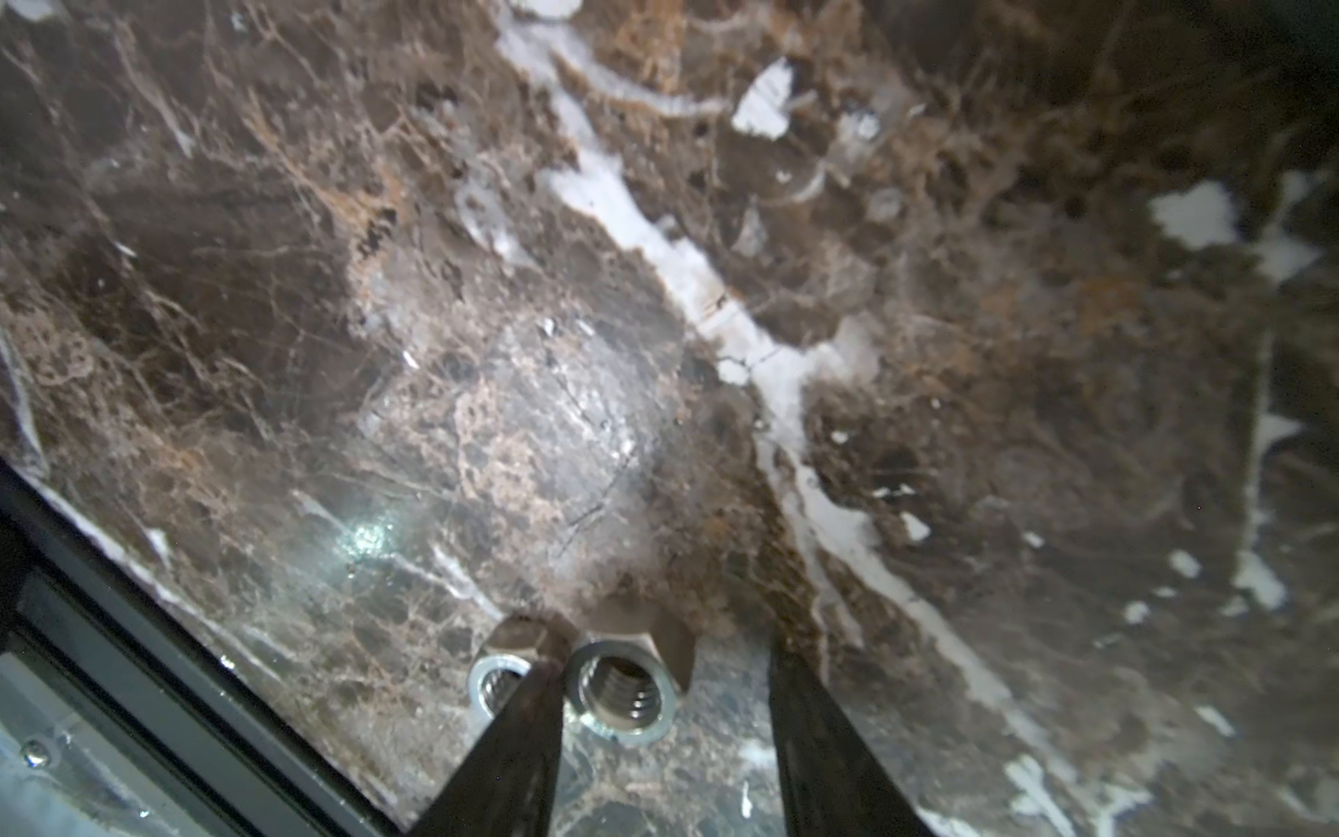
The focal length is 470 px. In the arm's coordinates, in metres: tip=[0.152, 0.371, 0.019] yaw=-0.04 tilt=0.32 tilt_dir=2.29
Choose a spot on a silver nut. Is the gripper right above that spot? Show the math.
Silver nut: at (622, 699)
Where the gripper would land: (663, 686)
Offset right in the picture ≈ -0.009 m
Offset up in the picture ≈ -0.006 m
Picture right, in the arm's axes = (cos(yaw), sin(yaw)) = (cos(-0.04), sin(-0.04)) = (0.999, -0.040)
Picture up, in the arm's axes = (-sin(yaw), cos(yaw)) = (0.040, 0.999)
Move = offset right × picture right + offset up × picture up = -0.009 × (0.999, -0.040) + (-0.006) × (0.040, 0.999) = (-0.009, -0.006) m
Target = tip + move = (0.152, 0.371) + (-0.009, -0.006) = (0.143, 0.365) m
Length of the move = √((-0.009)² + (-0.006)²) = 0.011 m
Lined up (within 0.02 m)? 0.011 < 0.02, so yes
